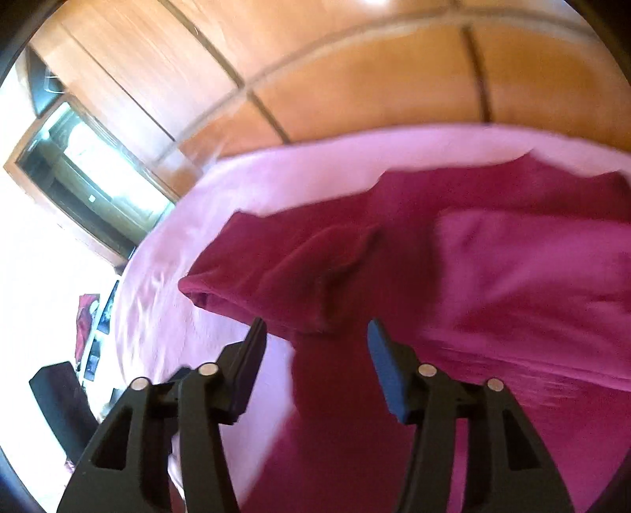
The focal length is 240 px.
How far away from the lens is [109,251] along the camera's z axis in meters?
1.44

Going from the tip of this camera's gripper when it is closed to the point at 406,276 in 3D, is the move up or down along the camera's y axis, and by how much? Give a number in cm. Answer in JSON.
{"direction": "up", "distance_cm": 2.8}

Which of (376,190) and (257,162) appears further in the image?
(257,162)

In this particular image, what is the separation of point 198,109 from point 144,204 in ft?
9.34

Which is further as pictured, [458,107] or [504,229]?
[458,107]

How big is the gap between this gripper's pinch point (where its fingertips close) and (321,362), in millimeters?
40

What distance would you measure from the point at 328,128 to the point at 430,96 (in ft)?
0.64

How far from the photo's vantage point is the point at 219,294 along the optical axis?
0.675 ft

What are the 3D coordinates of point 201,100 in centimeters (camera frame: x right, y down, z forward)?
(-25.7, -36.7, 40.8)

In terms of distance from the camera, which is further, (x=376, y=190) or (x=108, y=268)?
(x=108, y=268)

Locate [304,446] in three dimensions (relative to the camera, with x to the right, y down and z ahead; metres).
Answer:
(-0.008, 0.123, 0.129)

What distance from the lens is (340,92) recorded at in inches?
12.23

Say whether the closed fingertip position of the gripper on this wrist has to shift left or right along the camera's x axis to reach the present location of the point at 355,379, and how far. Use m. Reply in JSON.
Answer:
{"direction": "right", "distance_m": 0.025}

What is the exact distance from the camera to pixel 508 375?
94 mm

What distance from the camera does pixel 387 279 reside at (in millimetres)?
159

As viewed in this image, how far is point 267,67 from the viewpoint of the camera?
301 mm

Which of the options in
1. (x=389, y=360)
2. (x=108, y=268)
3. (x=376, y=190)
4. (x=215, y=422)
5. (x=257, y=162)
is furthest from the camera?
(x=108, y=268)

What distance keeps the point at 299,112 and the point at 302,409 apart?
44.1 centimetres

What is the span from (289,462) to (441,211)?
21.4cm

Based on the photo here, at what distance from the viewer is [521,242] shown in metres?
0.12

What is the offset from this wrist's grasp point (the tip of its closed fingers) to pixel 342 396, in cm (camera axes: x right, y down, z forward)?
(1.6, 4.9, 0.9)

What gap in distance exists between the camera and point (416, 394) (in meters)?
0.07

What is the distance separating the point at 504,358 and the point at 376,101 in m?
0.36

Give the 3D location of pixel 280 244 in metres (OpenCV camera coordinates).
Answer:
(-0.033, -0.018, 0.230)

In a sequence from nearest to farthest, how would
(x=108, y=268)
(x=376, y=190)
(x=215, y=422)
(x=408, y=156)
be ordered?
(x=215, y=422) < (x=376, y=190) < (x=408, y=156) < (x=108, y=268)

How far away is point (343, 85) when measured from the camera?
29.6cm

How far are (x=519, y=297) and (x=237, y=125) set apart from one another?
1.861 feet
